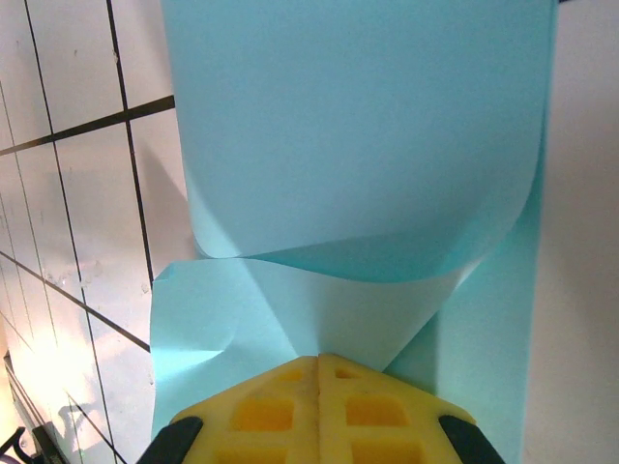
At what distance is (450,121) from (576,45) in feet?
0.060

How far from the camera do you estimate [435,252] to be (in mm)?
68

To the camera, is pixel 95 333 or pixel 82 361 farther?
pixel 82 361

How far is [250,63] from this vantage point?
9.0 cm

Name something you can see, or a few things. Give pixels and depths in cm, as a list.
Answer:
- sheet (358, 126): 7.2 cm

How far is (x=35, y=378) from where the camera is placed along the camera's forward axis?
42.1cm

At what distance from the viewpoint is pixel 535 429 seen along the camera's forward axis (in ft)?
0.206

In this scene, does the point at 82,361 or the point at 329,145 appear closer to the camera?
the point at 329,145

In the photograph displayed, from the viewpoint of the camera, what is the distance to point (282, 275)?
94 mm

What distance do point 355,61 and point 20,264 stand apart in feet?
1.306

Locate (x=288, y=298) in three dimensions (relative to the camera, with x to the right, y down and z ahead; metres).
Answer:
(-0.005, 0.015, 0.094)

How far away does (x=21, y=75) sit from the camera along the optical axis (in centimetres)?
22.7

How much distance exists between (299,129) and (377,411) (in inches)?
2.33

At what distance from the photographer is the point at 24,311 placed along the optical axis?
38.5 centimetres

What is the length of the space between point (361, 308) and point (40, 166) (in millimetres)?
248

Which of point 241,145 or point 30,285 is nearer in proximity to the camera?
point 241,145

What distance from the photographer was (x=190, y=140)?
0.377 ft

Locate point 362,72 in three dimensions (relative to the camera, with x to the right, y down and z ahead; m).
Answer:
(0.010, -0.030, 0.070)
